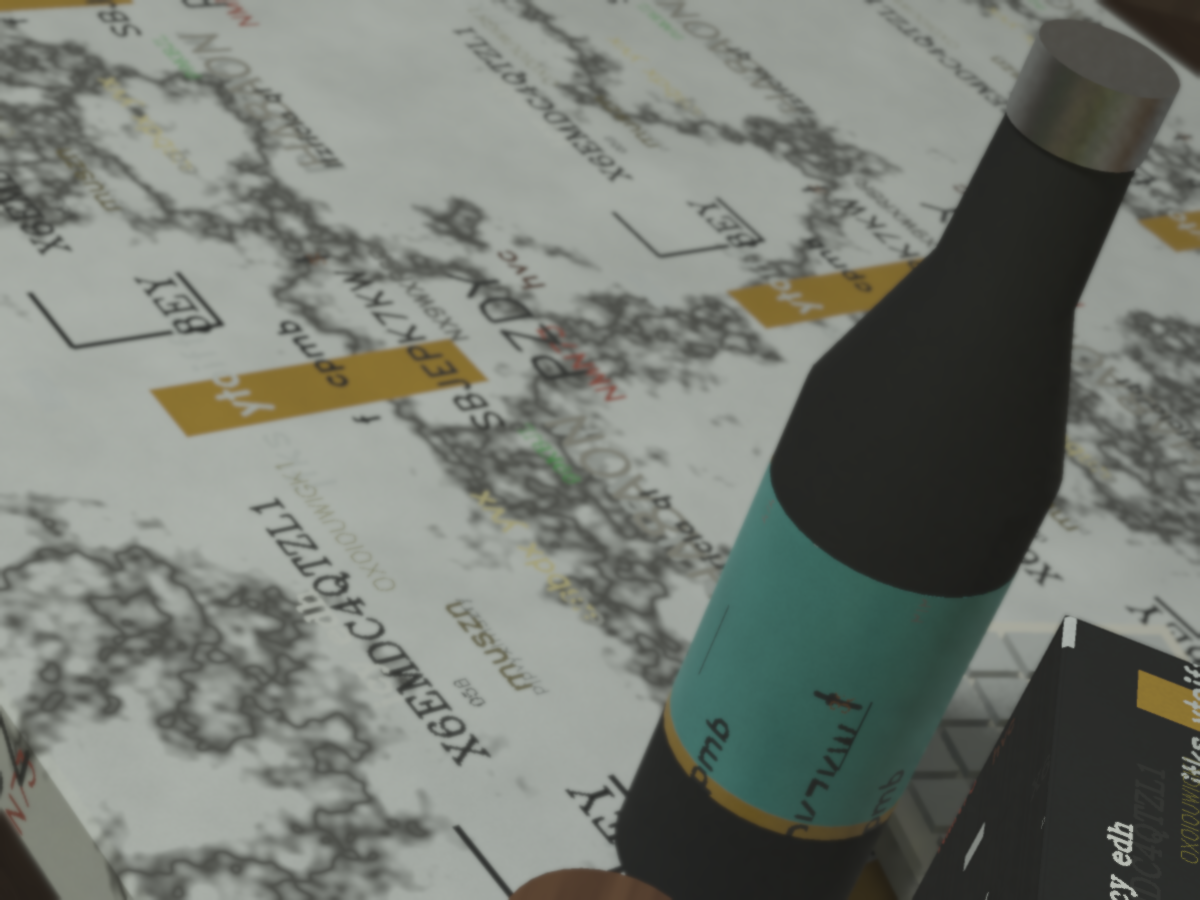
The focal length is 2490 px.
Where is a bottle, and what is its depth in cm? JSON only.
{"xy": [895, 508], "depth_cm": 52.0}
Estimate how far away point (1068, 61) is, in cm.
48.2
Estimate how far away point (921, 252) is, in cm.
90.7
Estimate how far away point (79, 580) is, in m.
0.629
